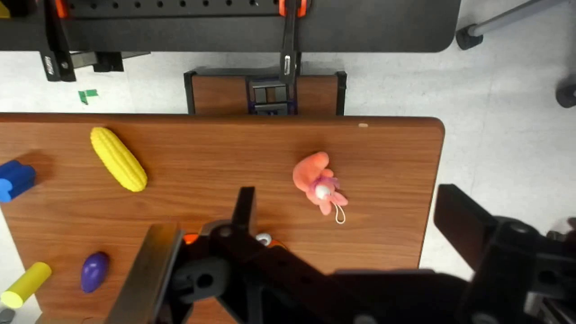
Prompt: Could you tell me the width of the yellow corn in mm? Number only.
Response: 38

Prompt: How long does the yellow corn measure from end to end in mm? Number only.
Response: 97

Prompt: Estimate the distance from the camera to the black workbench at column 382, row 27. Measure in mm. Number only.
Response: 352

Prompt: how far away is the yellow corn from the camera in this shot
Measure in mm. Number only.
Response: 417

